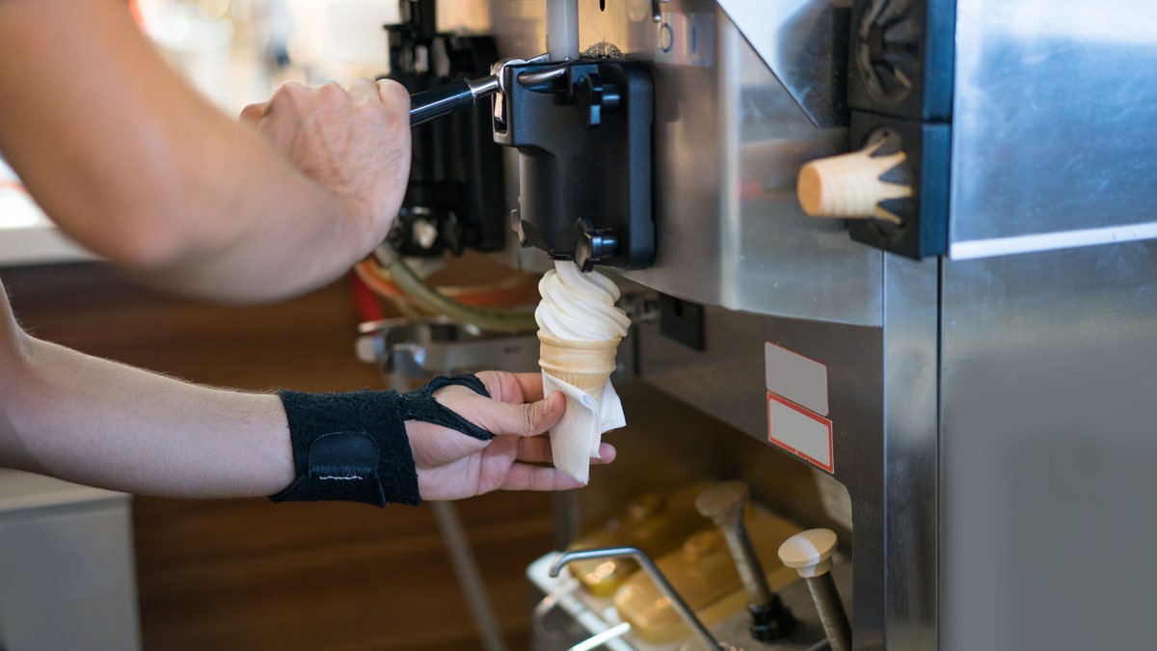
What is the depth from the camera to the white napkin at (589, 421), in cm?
77.0
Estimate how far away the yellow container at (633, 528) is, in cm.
119.8
